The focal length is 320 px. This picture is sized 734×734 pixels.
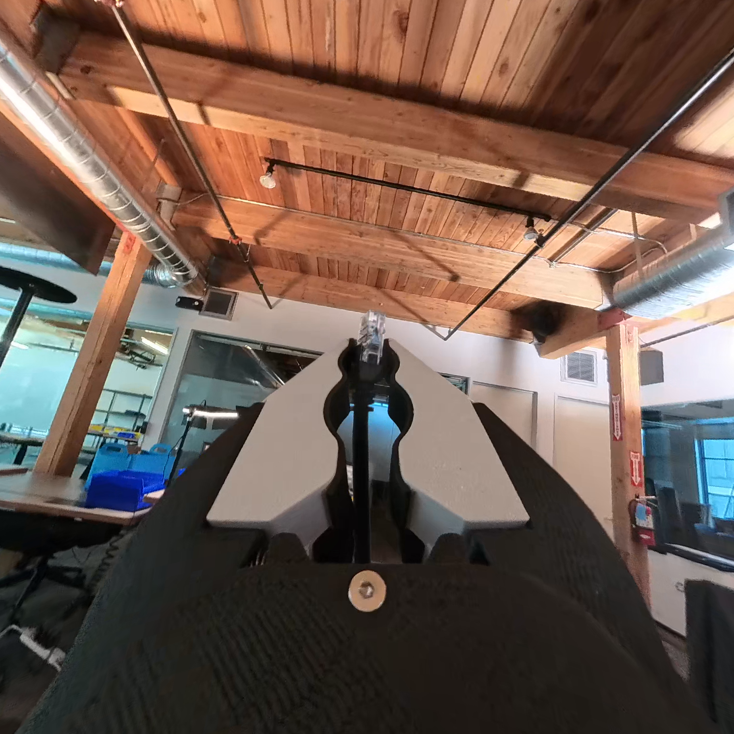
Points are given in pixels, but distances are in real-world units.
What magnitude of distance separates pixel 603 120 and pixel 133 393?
17.347 ft

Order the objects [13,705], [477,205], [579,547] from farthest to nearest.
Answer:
[477,205] → [13,705] → [579,547]

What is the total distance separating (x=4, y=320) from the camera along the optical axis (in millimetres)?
4263

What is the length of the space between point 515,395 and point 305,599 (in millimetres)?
4814

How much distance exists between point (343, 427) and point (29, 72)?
111.93 inches

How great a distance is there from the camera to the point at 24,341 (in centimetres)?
407.3

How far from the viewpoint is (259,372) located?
4.29 meters

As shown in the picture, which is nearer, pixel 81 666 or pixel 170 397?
pixel 81 666

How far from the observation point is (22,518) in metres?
1.71

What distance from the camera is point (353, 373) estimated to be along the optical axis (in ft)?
0.41

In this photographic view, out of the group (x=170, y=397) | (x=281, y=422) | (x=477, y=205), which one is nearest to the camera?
(x=281, y=422)

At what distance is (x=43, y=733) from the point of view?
4.0cm

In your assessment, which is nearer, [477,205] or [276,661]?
[276,661]

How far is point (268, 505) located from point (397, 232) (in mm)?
3484

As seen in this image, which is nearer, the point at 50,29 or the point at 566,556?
the point at 566,556

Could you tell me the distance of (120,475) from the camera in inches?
72.45

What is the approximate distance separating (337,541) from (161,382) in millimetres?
4608

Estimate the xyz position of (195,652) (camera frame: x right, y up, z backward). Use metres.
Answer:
(-0.024, -0.039, -0.044)

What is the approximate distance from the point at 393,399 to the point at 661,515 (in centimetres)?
521.3

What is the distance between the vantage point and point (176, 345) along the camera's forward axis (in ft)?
13.56

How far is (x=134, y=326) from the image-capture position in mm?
4154

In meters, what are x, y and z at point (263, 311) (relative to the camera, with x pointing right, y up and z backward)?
(-1.396, 0.752, -4.326)

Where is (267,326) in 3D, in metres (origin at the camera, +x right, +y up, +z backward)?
(-1.327, 0.555, -4.290)
